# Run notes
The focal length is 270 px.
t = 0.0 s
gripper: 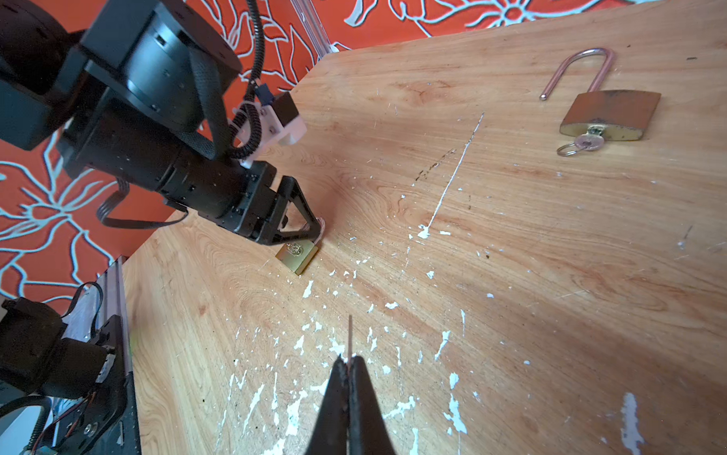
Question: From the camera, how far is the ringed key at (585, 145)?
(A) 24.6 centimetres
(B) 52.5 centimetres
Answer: (A)

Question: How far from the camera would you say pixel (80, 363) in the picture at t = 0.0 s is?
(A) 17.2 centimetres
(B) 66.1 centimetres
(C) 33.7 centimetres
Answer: (C)

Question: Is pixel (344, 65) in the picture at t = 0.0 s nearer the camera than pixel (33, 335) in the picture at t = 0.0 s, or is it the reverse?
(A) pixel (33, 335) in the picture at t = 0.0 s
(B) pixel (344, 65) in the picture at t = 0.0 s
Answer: (A)

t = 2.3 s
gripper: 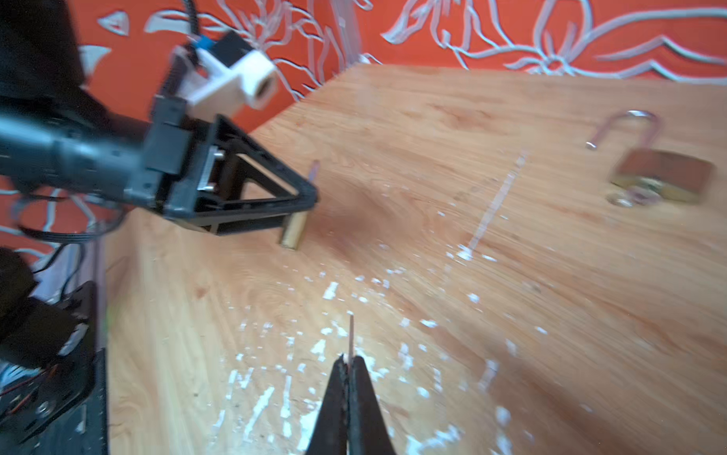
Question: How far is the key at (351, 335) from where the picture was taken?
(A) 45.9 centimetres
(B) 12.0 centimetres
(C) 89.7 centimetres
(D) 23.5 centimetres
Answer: (D)

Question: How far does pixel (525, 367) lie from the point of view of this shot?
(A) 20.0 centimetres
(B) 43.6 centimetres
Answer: (A)

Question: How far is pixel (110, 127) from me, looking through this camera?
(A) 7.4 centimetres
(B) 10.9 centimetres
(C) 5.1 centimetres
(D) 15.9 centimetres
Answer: (D)

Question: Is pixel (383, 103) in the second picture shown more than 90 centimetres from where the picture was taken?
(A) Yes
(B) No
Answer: (B)

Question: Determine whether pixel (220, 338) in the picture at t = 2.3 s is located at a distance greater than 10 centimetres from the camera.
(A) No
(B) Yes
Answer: (B)

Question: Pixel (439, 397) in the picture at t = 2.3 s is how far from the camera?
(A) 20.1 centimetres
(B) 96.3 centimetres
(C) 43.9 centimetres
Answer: (A)

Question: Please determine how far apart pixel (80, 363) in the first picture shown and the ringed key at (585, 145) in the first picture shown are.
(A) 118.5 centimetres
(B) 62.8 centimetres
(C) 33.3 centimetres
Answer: (B)

